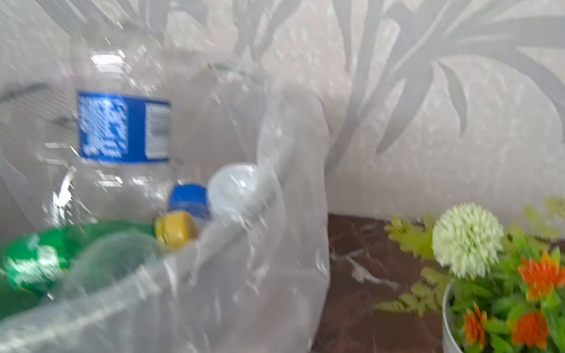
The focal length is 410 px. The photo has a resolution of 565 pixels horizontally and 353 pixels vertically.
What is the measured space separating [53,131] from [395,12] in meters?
0.34

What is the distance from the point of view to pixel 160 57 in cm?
36.7

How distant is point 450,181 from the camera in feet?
1.77

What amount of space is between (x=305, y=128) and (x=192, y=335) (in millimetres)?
135

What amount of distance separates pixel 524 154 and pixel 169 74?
419mm

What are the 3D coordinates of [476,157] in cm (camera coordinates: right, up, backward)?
(25.8, 2.4, -50.6)

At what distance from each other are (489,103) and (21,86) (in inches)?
17.94

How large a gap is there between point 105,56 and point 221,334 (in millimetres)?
261

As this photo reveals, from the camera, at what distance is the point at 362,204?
613 mm

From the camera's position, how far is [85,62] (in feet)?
1.21

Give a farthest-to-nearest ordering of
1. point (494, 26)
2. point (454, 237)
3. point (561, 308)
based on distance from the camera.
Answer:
point (494, 26)
point (454, 237)
point (561, 308)

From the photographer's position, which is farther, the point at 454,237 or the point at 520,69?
the point at 520,69

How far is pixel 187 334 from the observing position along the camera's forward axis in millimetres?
182

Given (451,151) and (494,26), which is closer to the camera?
(494,26)

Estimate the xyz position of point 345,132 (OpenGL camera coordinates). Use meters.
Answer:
(0.089, 0.055, -0.561)

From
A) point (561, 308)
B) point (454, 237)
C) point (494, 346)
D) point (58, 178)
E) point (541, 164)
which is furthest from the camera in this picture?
point (541, 164)

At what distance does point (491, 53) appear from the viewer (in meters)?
0.43

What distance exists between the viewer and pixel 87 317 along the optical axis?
16.9cm

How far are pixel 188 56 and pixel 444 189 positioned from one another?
37.6 centimetres

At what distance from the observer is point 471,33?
1.412ft

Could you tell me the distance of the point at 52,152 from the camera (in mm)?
363

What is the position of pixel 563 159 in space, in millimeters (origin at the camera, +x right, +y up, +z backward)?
(357, 21, -464)

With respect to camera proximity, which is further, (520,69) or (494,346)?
(520,69)
